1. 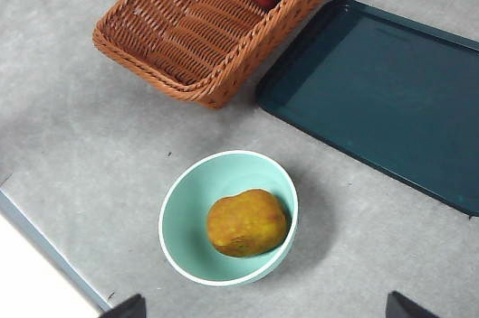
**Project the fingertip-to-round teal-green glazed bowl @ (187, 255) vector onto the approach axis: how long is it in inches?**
About 8.4 inches

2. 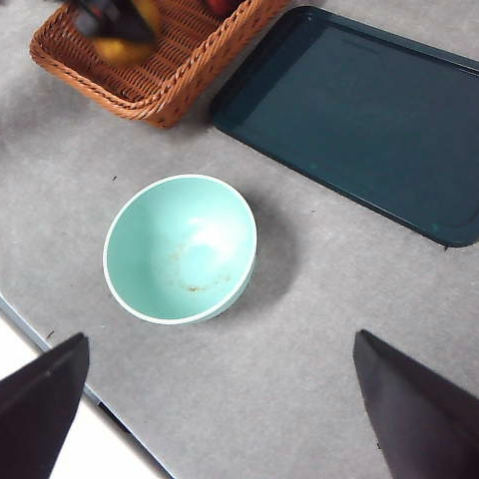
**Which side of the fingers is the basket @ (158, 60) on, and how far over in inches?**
2.6 inches to the left

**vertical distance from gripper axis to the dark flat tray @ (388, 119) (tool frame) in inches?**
1.1 inches up

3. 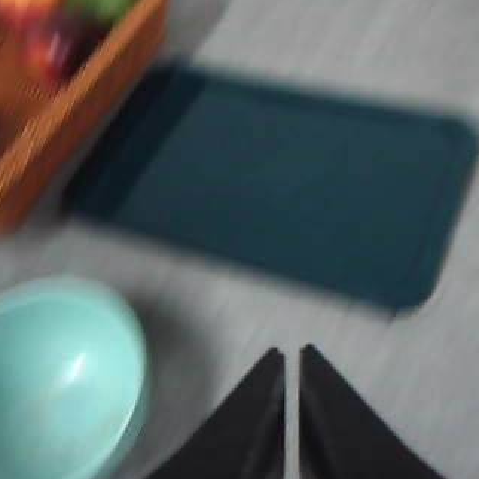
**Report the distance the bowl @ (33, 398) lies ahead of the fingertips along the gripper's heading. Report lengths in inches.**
About 9.0 inches

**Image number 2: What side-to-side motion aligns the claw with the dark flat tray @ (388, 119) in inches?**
5.7 inches to the right

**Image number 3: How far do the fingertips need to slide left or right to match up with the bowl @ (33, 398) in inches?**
6.0 inches to the left

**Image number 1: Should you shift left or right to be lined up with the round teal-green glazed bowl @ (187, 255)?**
Left

